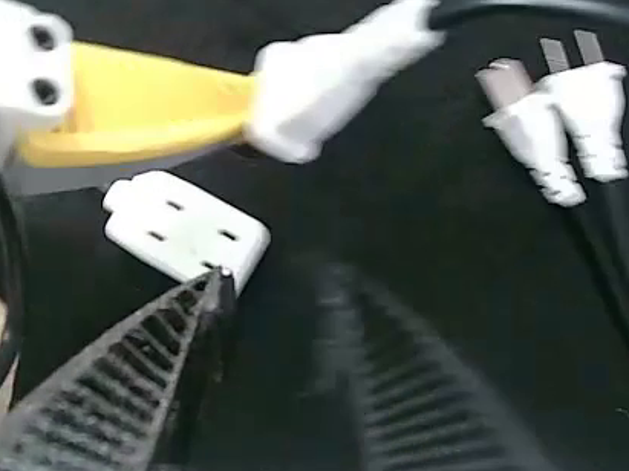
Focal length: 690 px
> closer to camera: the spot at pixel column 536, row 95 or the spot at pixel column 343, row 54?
The spot at pixel column 343, row 54
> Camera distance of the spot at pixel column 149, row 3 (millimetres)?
Around 254 mm
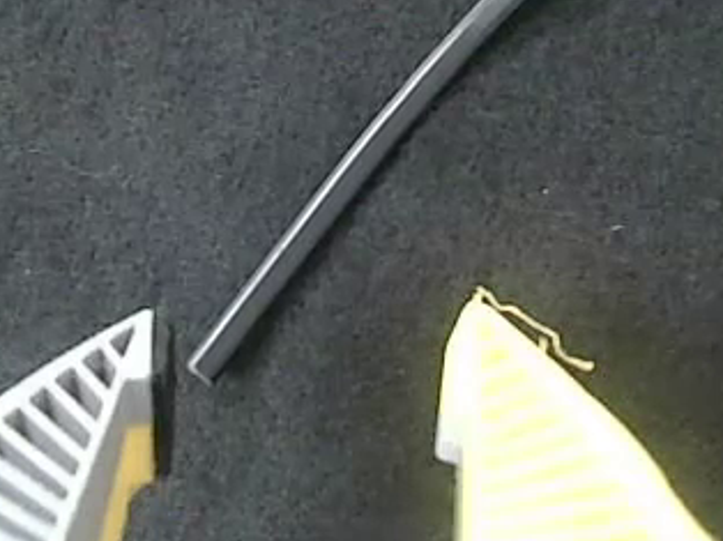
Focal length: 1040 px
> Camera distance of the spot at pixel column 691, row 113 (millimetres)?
Around 154 mm
